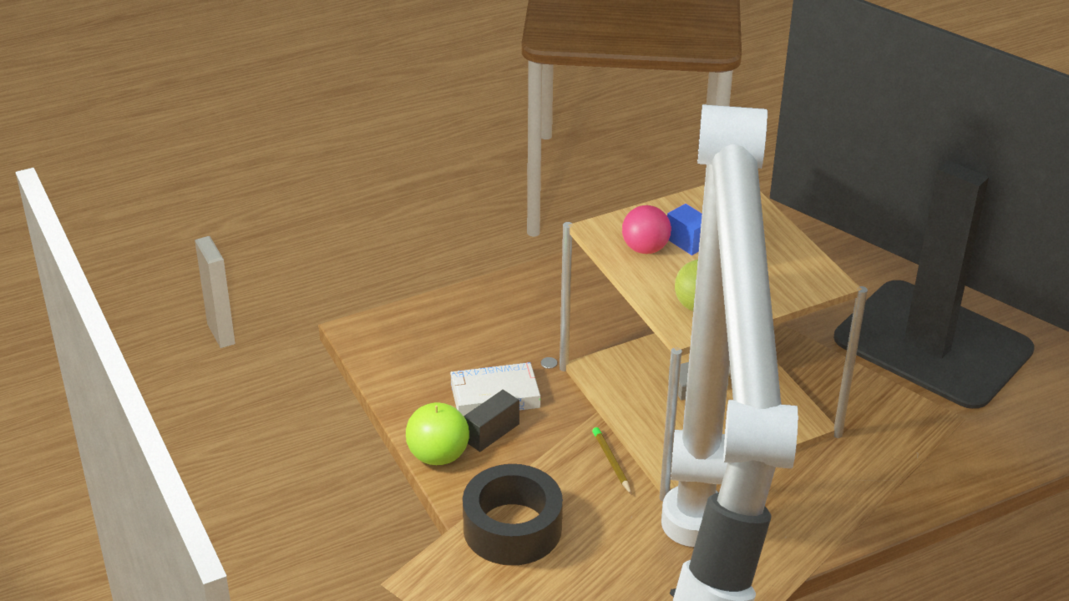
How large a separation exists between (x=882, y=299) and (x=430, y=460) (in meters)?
0.67

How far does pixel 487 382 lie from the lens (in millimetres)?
2065

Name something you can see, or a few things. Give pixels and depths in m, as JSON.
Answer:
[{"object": "ball", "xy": [646, 229], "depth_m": 1.895}, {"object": "monitor", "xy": [930, 184], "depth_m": 2.034}]

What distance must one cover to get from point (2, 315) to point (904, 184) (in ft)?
6.62

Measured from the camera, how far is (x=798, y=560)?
1.87 meters

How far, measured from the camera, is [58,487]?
2.98 metres

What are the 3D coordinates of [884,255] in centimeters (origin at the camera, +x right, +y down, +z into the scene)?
(48.8, -6.2, 231.1)

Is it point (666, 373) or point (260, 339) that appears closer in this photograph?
point (666, 373)

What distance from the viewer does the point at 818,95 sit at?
207.9 cm

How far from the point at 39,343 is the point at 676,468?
1865 millimetres

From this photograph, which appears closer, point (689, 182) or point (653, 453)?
point (653, 453)

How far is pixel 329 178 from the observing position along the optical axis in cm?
374.7

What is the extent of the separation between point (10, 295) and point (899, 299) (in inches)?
77.34

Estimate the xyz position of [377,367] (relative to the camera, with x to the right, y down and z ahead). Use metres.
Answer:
(-0.201, 0.086, 2.118)

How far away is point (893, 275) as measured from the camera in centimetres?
227.6

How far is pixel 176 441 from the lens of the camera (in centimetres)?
307.8

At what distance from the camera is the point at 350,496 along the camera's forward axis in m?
2.97
